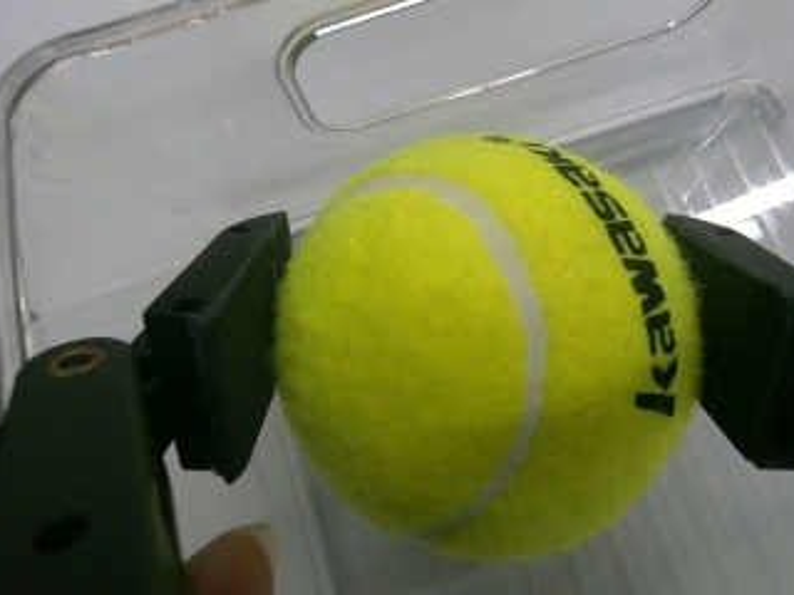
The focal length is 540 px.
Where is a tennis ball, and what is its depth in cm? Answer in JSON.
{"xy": [487, 355], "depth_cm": 7.3}
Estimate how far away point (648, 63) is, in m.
0.145
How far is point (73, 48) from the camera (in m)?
0.165
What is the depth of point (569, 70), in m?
0.146
